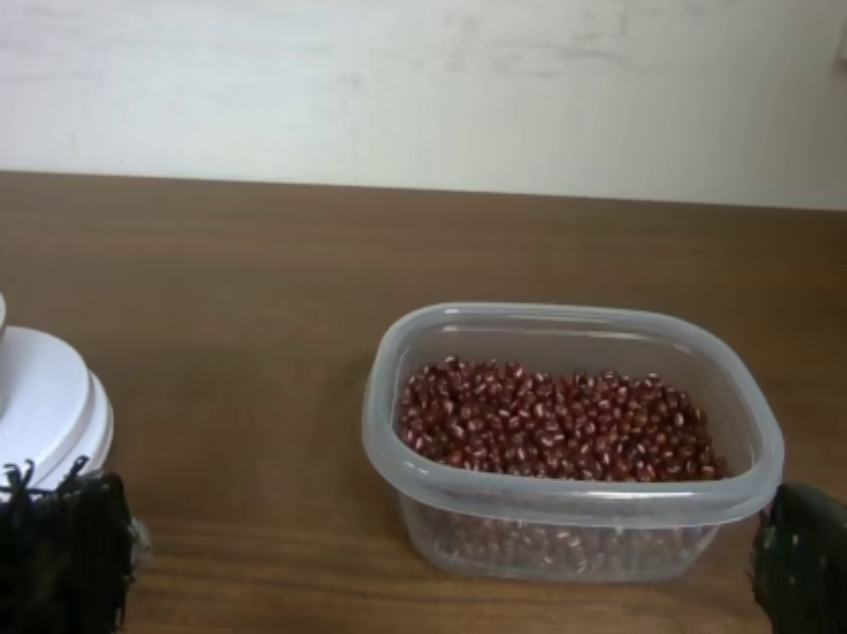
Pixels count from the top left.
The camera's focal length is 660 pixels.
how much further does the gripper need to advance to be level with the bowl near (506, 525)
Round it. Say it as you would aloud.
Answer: eleven centimetres
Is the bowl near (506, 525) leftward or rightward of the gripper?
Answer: right
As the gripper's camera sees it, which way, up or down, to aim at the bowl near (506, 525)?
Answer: down
